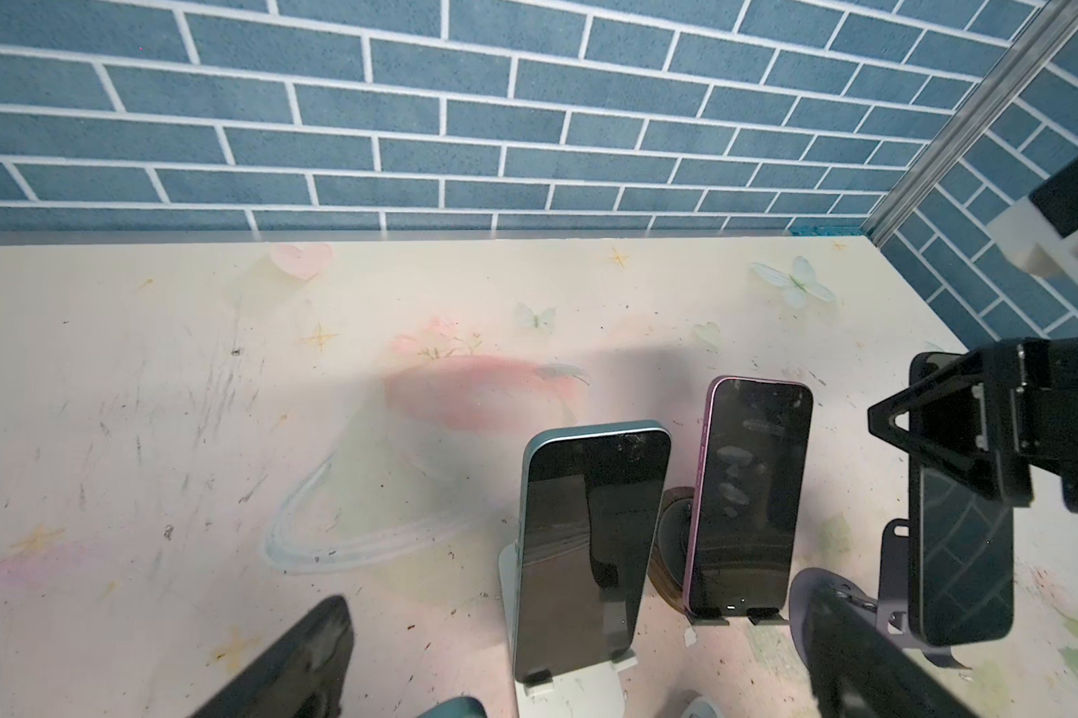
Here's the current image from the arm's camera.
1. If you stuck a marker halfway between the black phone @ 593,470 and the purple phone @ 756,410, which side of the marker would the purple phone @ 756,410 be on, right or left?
right
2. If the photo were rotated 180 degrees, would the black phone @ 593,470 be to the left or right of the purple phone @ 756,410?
right
